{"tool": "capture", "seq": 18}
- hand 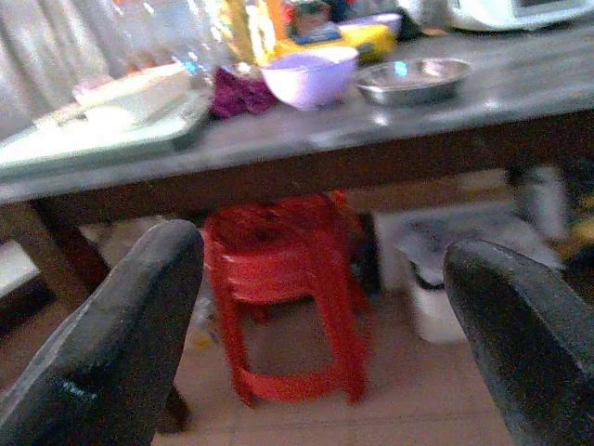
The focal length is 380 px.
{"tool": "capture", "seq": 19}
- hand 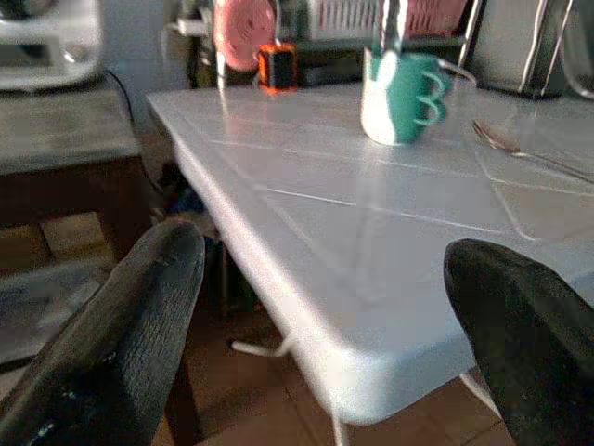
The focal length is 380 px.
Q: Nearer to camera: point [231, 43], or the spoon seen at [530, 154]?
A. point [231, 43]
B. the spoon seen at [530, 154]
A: B
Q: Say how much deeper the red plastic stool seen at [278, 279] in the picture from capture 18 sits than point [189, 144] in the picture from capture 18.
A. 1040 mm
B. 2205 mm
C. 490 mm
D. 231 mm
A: D
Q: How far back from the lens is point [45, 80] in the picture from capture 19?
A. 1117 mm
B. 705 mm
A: B
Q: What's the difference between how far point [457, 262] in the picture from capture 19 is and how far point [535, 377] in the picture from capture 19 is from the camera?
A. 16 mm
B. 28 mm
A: B
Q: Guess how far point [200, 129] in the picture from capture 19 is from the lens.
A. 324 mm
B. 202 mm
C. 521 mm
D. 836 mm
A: C
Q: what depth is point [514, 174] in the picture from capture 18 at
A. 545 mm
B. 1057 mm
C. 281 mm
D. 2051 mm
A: B
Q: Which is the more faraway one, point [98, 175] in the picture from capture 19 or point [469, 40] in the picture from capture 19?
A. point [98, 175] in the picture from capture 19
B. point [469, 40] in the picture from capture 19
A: B
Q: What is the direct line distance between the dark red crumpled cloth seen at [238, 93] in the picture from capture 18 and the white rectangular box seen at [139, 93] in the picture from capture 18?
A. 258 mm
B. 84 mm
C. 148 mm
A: C
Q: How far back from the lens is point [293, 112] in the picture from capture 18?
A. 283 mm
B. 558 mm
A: B
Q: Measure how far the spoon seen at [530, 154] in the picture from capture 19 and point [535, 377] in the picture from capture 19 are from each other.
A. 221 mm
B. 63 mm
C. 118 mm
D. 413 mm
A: D
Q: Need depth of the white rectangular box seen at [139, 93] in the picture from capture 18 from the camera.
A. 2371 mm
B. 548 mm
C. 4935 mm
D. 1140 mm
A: B
